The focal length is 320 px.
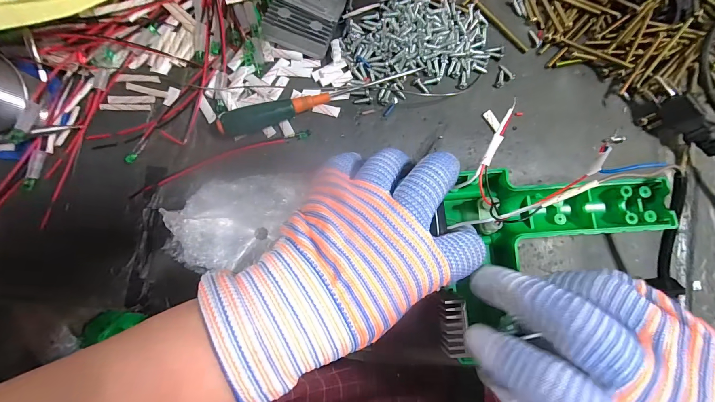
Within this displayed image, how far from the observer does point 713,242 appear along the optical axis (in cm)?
24.8

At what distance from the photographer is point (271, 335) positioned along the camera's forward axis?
0.448ft

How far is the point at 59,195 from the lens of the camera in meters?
0.211

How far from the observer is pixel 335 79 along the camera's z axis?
0.231 metres

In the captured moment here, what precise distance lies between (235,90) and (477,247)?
0.613ft

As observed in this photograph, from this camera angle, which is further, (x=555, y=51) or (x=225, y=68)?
(x=555, y=51)

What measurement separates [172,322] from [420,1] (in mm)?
264

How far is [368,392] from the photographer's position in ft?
0.939

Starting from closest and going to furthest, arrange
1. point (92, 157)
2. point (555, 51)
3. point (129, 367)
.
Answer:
point (129, 367), point (92, 157), point (555, 51)

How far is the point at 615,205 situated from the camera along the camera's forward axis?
210 millimetres

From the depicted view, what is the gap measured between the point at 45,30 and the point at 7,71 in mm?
49

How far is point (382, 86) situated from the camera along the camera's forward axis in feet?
0.764

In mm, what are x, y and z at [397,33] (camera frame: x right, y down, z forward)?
(30, -125, 238)

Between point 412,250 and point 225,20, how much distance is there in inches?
8.17

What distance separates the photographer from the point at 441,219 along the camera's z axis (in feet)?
0.591

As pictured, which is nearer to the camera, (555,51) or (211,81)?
(211,81)

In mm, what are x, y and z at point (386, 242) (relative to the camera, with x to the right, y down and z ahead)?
(14, 20, 153)

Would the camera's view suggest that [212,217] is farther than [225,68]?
No

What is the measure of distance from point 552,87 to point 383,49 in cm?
13.7

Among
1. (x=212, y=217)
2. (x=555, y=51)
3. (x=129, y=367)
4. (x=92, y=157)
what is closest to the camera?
(x=129, y=367)

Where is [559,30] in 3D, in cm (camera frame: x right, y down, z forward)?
(15.6, -13.2, 24.6)

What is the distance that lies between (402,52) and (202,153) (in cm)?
16.1

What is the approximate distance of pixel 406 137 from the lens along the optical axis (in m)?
0.233
